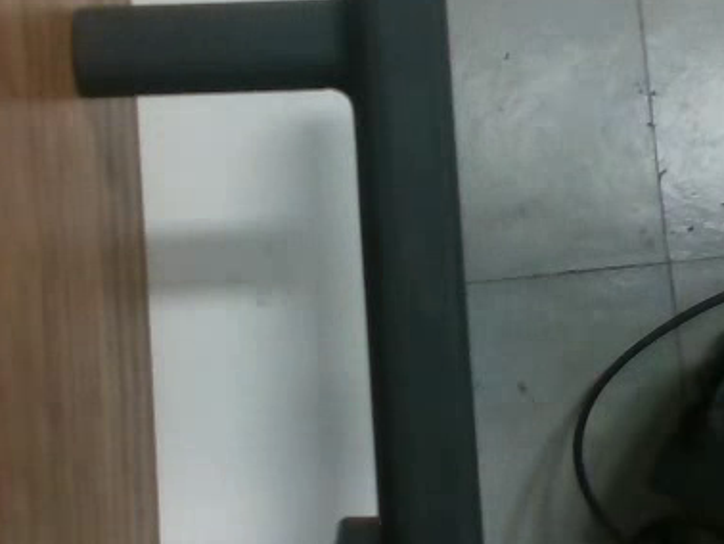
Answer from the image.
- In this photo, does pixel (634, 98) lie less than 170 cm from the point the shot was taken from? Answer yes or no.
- Yes.
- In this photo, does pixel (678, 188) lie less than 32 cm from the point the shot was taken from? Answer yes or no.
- No.
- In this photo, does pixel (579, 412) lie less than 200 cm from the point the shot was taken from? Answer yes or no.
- Yes.
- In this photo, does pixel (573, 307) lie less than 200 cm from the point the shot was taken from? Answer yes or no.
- Yes.
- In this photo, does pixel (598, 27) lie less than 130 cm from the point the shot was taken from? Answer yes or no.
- Yes.
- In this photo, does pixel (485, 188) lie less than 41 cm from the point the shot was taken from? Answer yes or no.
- No.
